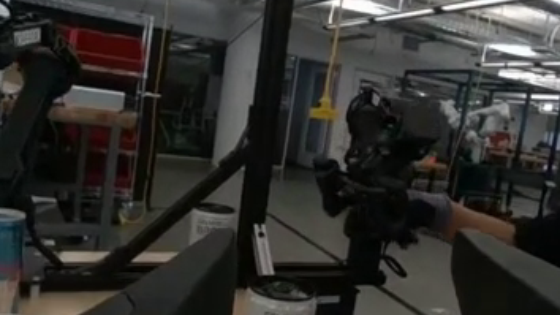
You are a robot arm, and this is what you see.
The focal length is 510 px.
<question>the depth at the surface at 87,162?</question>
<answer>Approximately 11.6 ft</answer>
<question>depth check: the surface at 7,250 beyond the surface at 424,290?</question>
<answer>No</answer>
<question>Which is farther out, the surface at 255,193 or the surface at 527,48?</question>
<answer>The surface at 527,48</answer>
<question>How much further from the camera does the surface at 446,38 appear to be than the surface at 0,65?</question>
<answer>Approximately 14.2 ft</answer>
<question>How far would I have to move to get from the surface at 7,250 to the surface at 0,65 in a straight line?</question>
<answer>Approximately 0.7 ft</answer>
